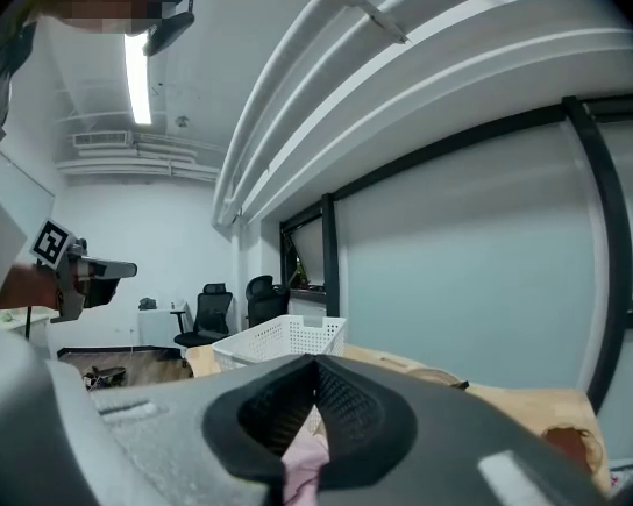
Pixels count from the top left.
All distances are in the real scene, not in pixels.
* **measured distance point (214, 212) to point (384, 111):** 233cm
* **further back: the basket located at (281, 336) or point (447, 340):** point (447, 340)
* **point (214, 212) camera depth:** 225cm
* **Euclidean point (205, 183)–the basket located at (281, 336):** 327cm
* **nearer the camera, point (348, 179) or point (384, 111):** point (384, 111)
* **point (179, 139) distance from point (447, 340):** 386cm
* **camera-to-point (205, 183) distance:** 278cm
